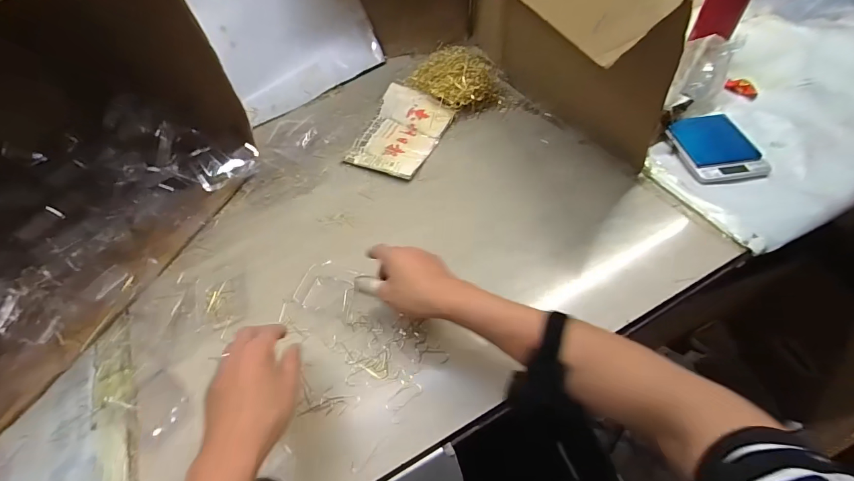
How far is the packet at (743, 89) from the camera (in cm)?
70.0
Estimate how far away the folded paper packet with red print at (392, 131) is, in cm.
67.6
